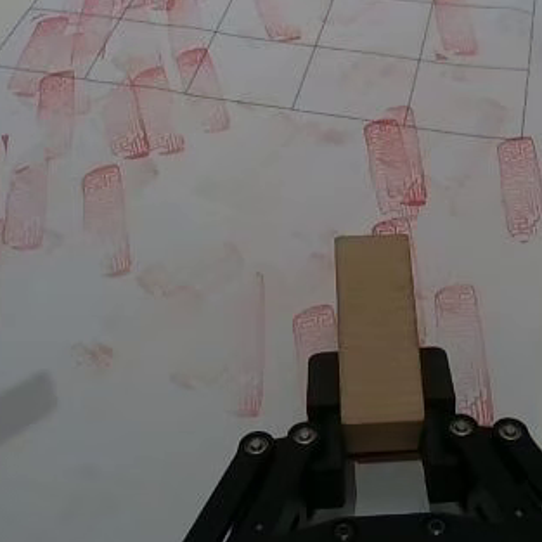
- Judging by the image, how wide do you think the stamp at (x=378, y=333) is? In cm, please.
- Approx. 1.9 cm
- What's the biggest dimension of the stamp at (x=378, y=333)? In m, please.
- Approx. 0.052 m
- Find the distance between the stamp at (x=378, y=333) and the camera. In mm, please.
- Approx. 162 mm
